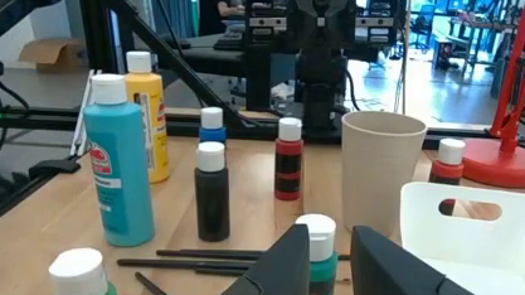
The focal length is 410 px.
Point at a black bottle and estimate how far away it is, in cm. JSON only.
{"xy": [209, 172], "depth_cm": 39.0}
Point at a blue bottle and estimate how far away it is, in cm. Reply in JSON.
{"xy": [112, 116], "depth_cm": 34.6}
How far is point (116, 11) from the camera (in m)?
0.631
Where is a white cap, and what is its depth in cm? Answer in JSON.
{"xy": [78, 279], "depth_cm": 18.9}
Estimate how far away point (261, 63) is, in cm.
117.0
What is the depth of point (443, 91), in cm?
490.3
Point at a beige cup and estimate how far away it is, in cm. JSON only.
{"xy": [383, 135], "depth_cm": 40.1}
